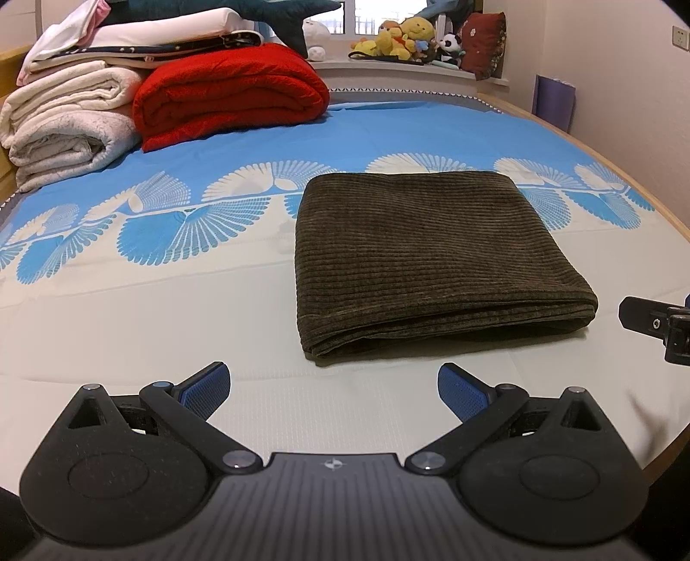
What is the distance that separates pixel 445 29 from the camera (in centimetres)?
129.3

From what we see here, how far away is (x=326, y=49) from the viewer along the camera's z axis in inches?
46.48

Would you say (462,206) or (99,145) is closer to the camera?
(462,206)

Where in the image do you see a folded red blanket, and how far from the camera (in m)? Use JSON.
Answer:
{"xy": [229, 95], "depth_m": 0.745}

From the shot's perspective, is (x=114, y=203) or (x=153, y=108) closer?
(x=114, y=203)

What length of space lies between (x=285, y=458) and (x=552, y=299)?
309 mm

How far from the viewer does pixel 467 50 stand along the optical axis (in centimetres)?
117.5

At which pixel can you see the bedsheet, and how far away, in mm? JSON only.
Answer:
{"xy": [151, 311], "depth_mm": 339}

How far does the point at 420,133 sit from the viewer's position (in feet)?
2.579

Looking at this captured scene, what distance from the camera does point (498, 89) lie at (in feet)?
4.022

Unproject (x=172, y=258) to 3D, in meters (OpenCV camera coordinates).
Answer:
(-0.225, -0.040, 0.411)

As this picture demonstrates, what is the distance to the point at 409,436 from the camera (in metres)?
0.232

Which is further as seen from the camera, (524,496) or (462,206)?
(462,206)

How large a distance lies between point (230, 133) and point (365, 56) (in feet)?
3.236

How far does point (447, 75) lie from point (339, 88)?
52.0 cm

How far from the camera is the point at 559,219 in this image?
0.475 metres

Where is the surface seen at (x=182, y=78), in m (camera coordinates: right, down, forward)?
(-0.410, -0.566, 0.669)

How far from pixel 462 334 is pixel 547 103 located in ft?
4.621

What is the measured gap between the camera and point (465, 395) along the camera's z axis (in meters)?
0.107

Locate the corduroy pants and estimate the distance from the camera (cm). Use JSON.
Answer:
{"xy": [427, 255], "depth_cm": 31.0}
